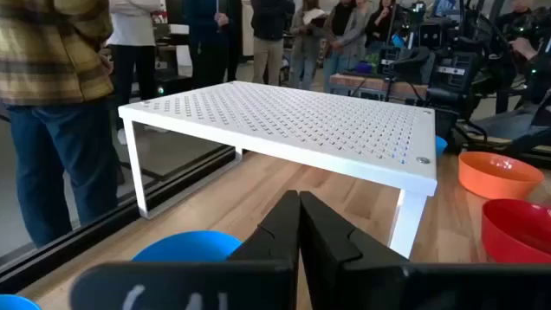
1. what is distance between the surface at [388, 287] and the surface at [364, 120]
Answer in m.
Roughly 0.288 m.
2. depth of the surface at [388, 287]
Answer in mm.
Roughly 42 mm.
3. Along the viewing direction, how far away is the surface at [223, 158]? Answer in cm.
Roughly 57.1 cm.
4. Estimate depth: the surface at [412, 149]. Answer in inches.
Roughly 9.7 in.
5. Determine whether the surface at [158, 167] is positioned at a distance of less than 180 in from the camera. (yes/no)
Yes.
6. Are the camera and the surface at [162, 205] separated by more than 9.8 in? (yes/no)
Yes.
